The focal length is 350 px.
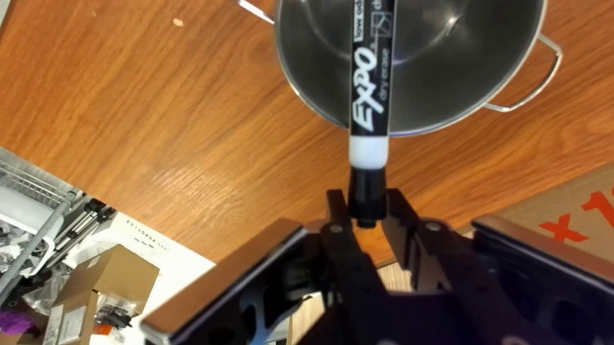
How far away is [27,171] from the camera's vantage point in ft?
3.908

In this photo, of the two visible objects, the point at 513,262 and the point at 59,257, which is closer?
the point at 513,262

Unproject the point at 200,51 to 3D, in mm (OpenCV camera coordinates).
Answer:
(-64, -73, 210)

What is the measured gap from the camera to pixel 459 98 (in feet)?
0.490

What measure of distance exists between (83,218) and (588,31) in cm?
152.4

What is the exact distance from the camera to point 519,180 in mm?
255

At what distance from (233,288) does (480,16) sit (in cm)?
15.1

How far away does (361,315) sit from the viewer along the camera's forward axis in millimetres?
77

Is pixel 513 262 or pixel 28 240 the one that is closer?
pixel 513 262

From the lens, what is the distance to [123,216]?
1375mm

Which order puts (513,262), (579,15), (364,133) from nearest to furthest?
(513,262)
(364,133)
(579,15)

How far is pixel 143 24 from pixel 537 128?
0.248 meters

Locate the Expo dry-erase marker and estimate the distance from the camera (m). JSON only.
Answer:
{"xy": [370, 91], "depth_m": 0.138}

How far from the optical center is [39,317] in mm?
1507

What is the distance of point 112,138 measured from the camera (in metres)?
0.259

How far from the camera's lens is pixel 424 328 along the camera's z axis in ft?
0.272

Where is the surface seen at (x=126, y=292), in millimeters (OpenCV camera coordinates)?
(-693, 457, 1354)

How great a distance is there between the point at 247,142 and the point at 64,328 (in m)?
1.463
